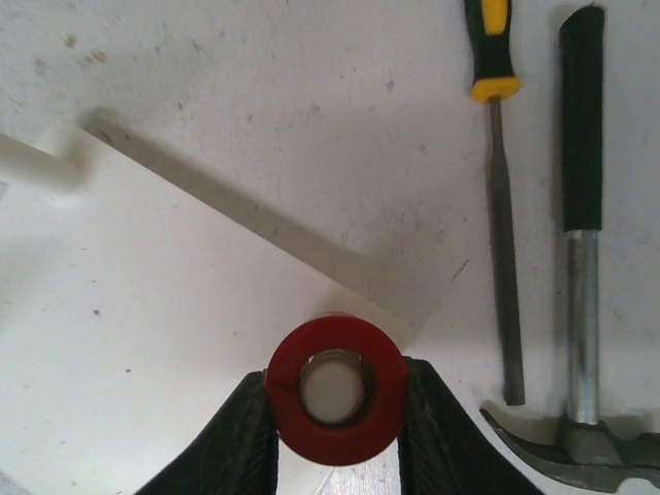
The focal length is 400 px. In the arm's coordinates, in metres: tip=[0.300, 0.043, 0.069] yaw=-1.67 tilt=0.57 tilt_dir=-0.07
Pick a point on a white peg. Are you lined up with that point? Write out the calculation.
White peg: at (332, 390)
Going straight down, the gripper lands at: (330, 383)
Offset right in the image: about 0.001 m
Offset up in the image: about 0.001 m
Image right, in the arm's axes = (cos(yaw), sin(yaw)) = (cos(-1.67), sin(-1.67)) = (-0.099, -0.995)
Image up, in the arm's axes = (-sin(yaw), cos(yaw)) = (0.995, -0.099)
Move = offset right * image right + offset up * image up = 0.001 * (-0.099, -0.995) + 0.001 * (0.995, -0.099) = (0.001, -0.001) m
Goal = tip + move = (0.300, 0.043) + (0.001, -0.001) = (0.301, 0.042) m
Distance to move = sqrt(0.001^2 + (-0.001)^2) = 0.001 m
Lined up (within 0.02 m)? 0.001 < 0.02, so yes
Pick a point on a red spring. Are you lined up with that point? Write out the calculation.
Red spring: at (335, 447)
Going straight down, the gripper lands at: (330, 383)
Offset right in the image: about 0.001 m
Offset up in the image: about -0.011 m
Image right, in the arm's axes = (cos(yaw), sin(yaw)) = (cos(-1.67), sin(-1.67)) = (-0.099, -0.995)
Image up, in the arm's axes = (-sin(yaw), cos(yaw)) = (0.995, -0.099)
Move = offset right * image right + offset up * image up = 0.001 * (-0.099, -0.995) + (-0.011) * (0.995, -0.099) = (-0.011, 0.000) m
Goal = tip + move = (0.300, 0.043) + (-0.011, 0.000) = (0.289, 0.043) m
Distance to move = sqrt((-0.011)^2 + 0.000^2) = 0.011 m
Lined up (within 0.02 m)? 0.011 < 0.02, so yes
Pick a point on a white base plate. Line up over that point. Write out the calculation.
White base plate: at (156, 310)
Going straight down, the gripper lands at: (330, 383)
Offset right in the image: about -0.067 m
Offset up in the image: about 0.014 m
Image right, in the arm's axes = (cos(yaw), sin(yaw)) = (cos(-1.67), sin(-1.67)) = (-0.099, -0.995)
Image up, in the arm's axes = (-sin(yaw), cos(yaw)) = (0.995, -0.099)
Move = offset right * image right + offset up * image up = -0.067 * (-0.099, -0.995) + 0.014 * (0.995, -0.099) = (0.021, 0.065) m
Goal = tip + move = (0.300, 0.043) + (0.021, 0.065) = (0.321, 0.108) m
Distance to move = sqrt(0.021^2 + 0.065^2) = 0.068 m
Lined up before the move (within 0.02 m)? 0.068 >= 0.02, so no
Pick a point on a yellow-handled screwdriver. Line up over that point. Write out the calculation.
Yellow-handled screwdriver: at (495, 155)
Going straight down, the gripper lands at: (330, 383)
Offset right in the image: about 0.062 m
Offset up in the image: about 0.073 m
Image right, in the arm's axes = (cos(yaw), sin(yaw)) = (cos(-1.67), sin(-1.67)) = (-0.099, -0.995)
Image up, in the arm's axes = (-sin(yaw), cos(yaw)) = (0.995, -0.099)
Move = offset right * image right + offset up * image up = 0.062 * (-0.099, -0.995) + 0.073 * (0.995, -0.099) = (0.066, -0.069) m
Goal = tip + move = (0.300, 0.043) + (0.066, -0.069) = (0.366, -0.026) m
Distance to move = sqrt(0.066^2 + (-0.069)^2) = 0.095 m
Lined up before the move (within 0.02 m)? 0.095 >= 0.02, so no
